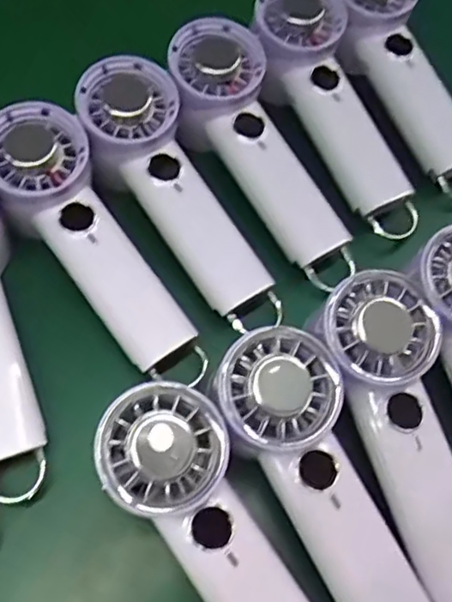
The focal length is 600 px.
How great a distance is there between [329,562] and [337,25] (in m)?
0.341

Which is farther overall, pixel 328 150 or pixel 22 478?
pixel 328 150

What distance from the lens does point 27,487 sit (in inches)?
12.29

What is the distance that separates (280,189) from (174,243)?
0.254ft

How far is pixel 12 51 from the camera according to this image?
65.8 centimetres

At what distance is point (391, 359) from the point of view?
313mm

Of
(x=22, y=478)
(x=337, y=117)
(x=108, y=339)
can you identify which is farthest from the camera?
(x=337, y=117)

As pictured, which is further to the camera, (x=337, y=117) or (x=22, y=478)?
(x=337, y=117)

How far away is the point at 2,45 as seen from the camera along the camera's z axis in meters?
0.657

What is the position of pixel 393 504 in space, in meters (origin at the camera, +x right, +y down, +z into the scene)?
(0.087, 0.106, 0.313)

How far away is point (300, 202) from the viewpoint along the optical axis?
39.2 cm

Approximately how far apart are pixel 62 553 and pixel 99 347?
4.51 inches

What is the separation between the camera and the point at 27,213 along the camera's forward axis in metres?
0.354

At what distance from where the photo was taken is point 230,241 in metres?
0.375

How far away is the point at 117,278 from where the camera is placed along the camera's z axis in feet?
1.151

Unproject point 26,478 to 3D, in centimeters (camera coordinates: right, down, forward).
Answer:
(-10.7, 9.5, 31.3)

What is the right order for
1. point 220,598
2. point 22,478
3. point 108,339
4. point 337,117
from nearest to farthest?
point 220,598
point 22,478
point 108,339
point 337,117

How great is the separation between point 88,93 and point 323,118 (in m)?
0.155

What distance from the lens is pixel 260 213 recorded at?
0.399 meters

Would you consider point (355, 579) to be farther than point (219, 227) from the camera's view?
No

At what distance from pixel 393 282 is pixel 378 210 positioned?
96 mm

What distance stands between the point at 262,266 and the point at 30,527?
20.0 cm

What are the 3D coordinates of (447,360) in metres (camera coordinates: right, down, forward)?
(0.122, 0.033, 0.338)
